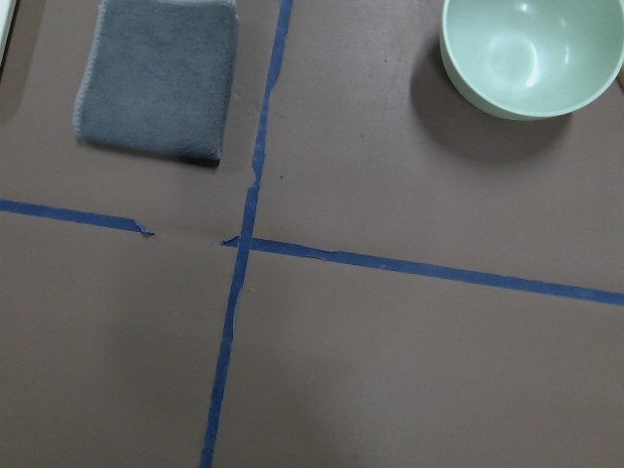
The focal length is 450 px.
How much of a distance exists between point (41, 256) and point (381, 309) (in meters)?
0.28

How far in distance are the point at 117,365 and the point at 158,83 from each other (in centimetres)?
22.7

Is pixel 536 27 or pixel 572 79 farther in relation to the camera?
pixel 536 27

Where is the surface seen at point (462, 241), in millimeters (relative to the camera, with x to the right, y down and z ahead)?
(122, 7, 367)

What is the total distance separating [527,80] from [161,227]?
322mm

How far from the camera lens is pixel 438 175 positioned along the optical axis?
370 mm

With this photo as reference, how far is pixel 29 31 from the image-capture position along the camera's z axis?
0.37 metres

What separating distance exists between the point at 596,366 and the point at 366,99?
0.938 feet

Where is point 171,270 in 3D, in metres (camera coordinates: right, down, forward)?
(-0.114, 0.031, 0.362)

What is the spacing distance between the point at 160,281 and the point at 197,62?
0.18 m

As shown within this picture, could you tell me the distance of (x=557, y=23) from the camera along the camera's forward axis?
364 millimetres

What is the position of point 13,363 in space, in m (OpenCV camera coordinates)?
(-0.237, 0.103, 0.355)

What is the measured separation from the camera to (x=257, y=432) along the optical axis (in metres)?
0.35

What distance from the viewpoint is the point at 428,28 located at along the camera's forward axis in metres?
0.38

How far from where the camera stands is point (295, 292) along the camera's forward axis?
363mm

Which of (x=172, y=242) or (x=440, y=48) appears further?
(x=172, y=242)

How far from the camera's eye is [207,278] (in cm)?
36.2

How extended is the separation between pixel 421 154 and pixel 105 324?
0.948 ft

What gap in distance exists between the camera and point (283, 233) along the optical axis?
36.5 centimetres

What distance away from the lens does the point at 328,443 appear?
0.36 metres
